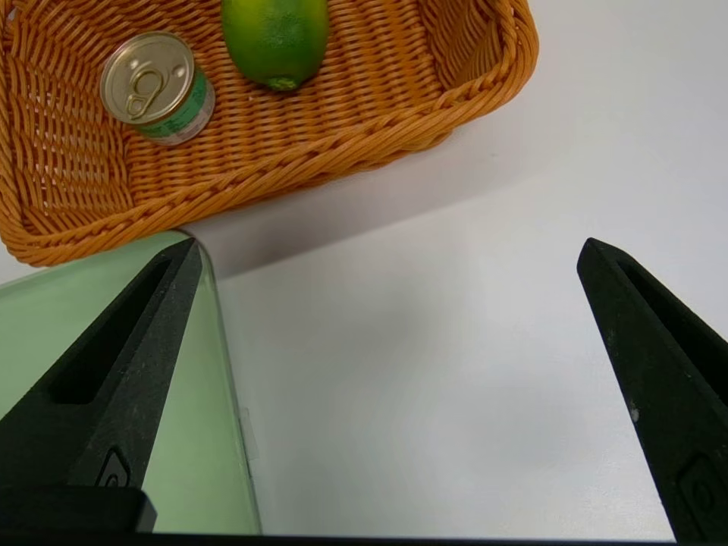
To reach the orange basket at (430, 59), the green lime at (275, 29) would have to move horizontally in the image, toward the right.
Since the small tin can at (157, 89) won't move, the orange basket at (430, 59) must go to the left in the image to meet it.
